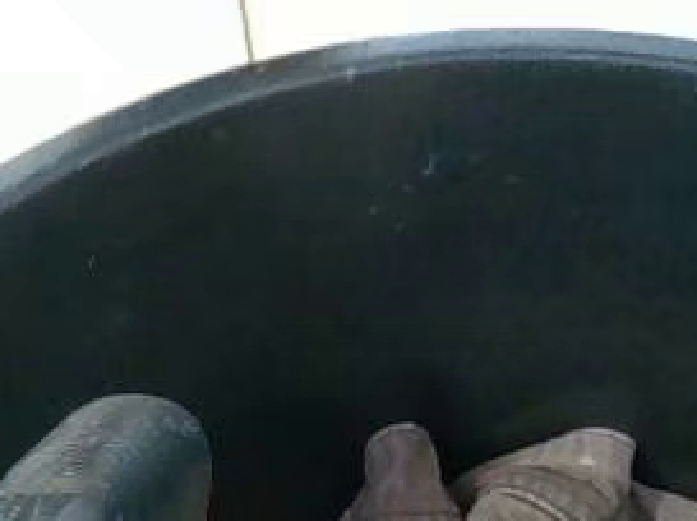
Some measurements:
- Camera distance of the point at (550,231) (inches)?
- 9.8 in
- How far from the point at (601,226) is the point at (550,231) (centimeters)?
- 1.2 cm
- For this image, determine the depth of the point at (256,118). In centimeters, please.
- 21.9 cm
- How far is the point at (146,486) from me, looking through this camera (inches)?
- 3.2 in
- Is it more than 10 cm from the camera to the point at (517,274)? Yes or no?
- yes
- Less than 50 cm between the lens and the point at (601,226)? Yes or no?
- yes
